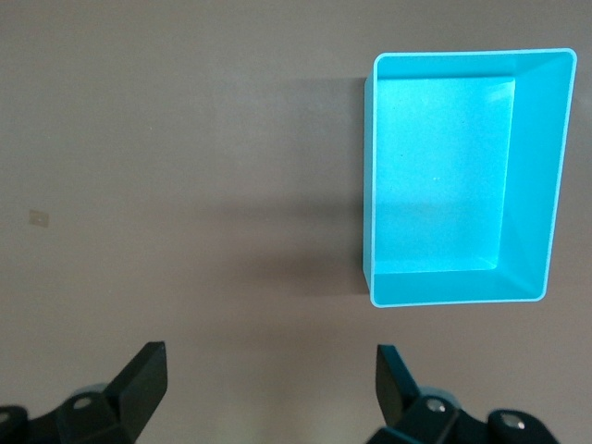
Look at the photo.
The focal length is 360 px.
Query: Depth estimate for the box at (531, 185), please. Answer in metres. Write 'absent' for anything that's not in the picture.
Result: 0.49 metres
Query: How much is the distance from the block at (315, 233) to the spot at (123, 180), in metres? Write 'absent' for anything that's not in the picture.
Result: absent
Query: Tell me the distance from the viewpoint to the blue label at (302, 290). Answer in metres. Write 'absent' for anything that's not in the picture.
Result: absent
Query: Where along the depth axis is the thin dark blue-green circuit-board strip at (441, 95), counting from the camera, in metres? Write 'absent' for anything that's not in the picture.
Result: absent
